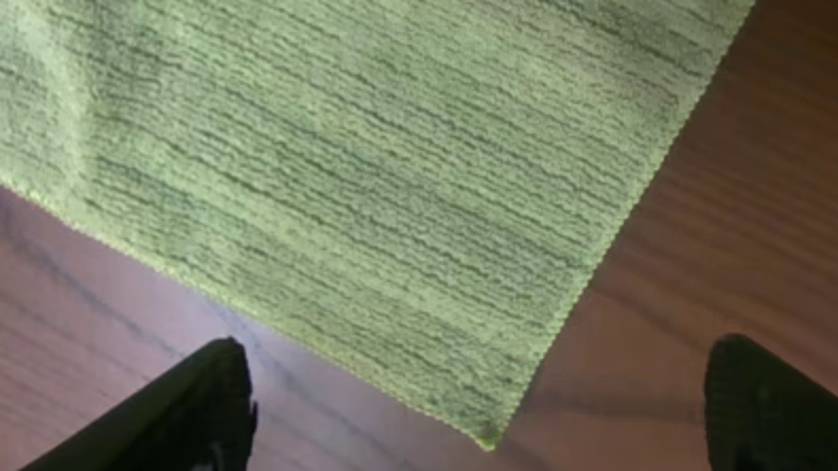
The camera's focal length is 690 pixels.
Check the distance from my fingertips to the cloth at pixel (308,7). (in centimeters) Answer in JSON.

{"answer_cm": 13.9}

